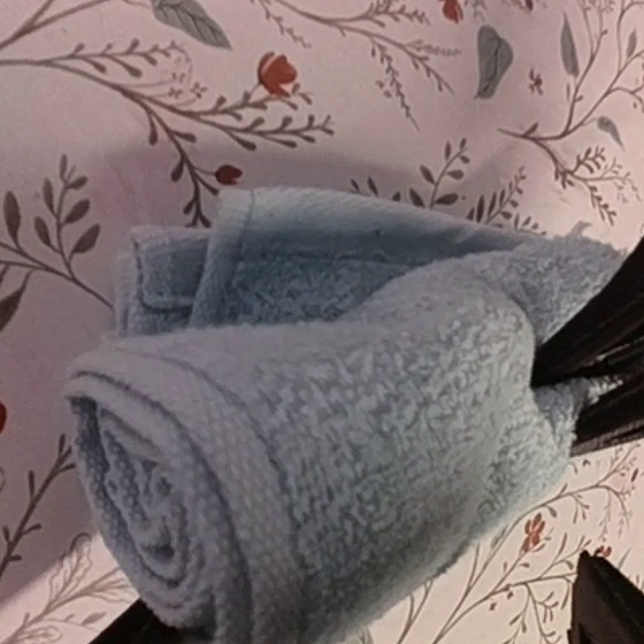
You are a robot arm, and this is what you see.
(1) Q: lateral offset of the blue towel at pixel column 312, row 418 from the end effector's fingertips. I need it in meters. Answer in JSON. Positive means right.
Solution: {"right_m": -0.011}
